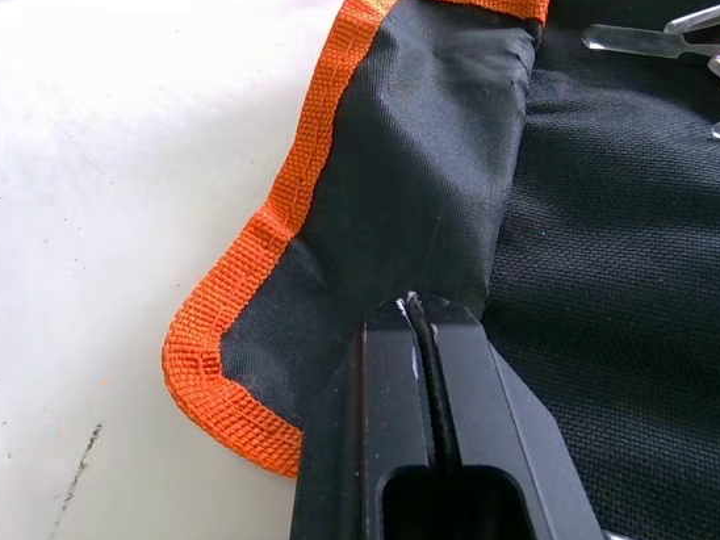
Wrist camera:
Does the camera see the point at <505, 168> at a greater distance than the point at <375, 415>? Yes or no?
yes
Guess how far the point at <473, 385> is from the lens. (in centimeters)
6.6 cm
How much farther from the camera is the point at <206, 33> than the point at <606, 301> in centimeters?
6.3 cm
